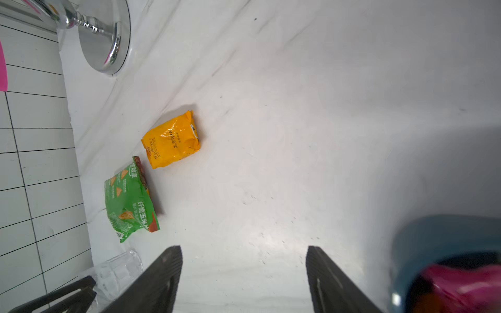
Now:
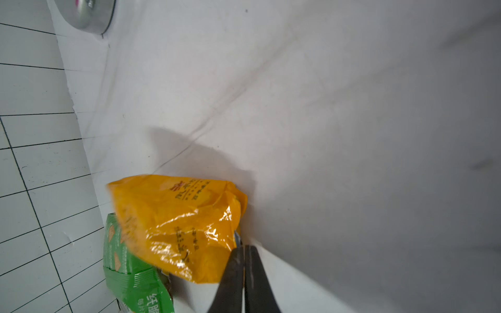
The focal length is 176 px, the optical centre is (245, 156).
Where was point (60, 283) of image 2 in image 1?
[41, 273]
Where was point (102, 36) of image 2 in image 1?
[113, 75]
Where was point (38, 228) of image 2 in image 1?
[29, 219]
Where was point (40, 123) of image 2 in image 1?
[42, 135]
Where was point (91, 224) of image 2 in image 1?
[73, 219]
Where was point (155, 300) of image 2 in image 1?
[142, 204]
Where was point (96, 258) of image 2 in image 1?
[73, 253]
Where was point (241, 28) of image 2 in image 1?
[177, 73]
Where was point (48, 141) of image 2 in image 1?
[47, 148]
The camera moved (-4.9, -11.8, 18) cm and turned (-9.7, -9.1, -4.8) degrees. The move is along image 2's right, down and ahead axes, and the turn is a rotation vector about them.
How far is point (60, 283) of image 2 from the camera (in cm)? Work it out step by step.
Match in image 1: (41, 273)
Lens distortion: small, but non-square pixels can throw off triangulation
Estimated depth ≈ 41.4 cm
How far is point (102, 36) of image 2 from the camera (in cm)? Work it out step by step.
Match in image 1: (113, 75)
Lens distortion: small, but non-square pixels can throw off triangulation
Estimated depth ≈ 18.6 cm
